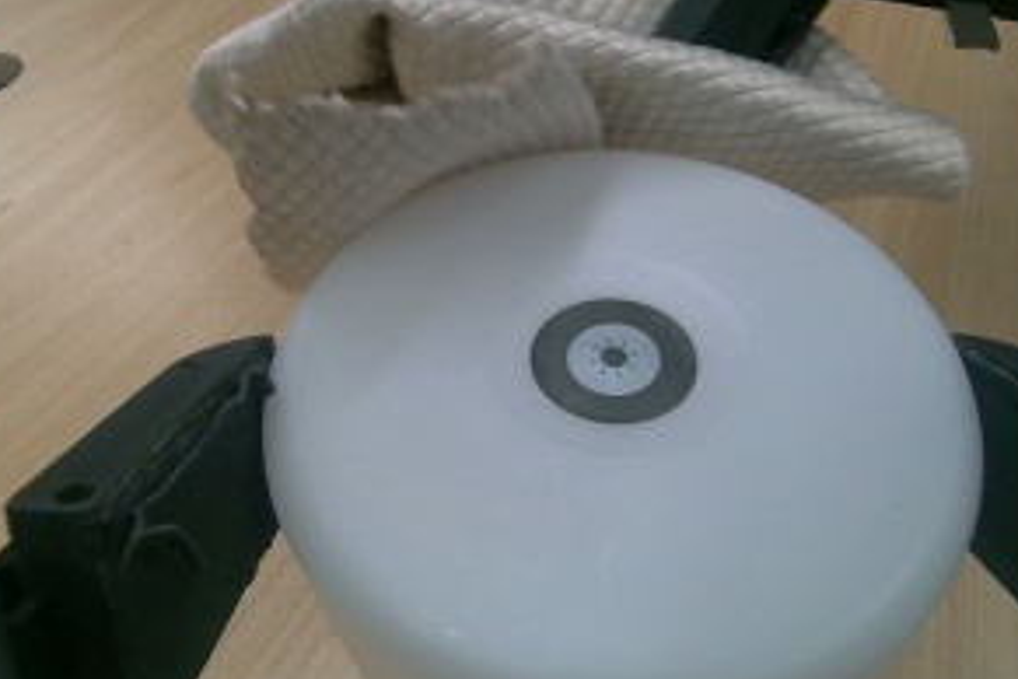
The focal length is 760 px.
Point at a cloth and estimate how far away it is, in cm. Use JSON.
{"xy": [446, 61], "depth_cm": 10.8}
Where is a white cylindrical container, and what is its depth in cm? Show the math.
Pixel: (624, 453)
Opposite edges: (267, 449), (977, 449)
Size in pixels = 977 - 267 = 710 px
Real size ~ 6.9 cm
Distance from the camera = focal length * real size / size in pixels = 760 * 6.9 / 710 = 7.4 cm
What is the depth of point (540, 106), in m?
0.109
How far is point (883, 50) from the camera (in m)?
0.372
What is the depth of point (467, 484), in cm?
6.8
